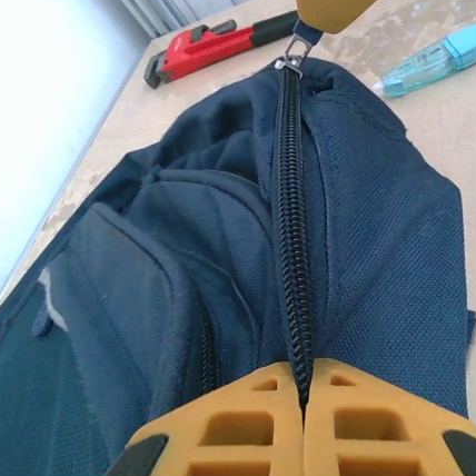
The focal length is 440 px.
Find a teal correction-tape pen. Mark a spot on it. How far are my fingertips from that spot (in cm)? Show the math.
Where the fingertips would meet: at (301, 380), depth ≈ 9.4 cm
Teal correction-tape pen: at (469, 46), depth ≈ 30.8 cm
Forward = object depth - fingertip depth = 30.8 - 9.4 = 21.4 cm
Right of the fingertips ≈ 12.2 cm
Down from the fingertips ≈ -16.0 cm
Total distance = √(forward² + right² + down²) = √(21.4² + 12.2² + (-16.0)²) = 29.4 cm
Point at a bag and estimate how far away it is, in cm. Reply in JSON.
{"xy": [284, 229], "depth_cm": 10.2}
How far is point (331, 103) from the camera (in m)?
0.134
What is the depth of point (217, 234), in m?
0.149
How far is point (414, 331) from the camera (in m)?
0.107
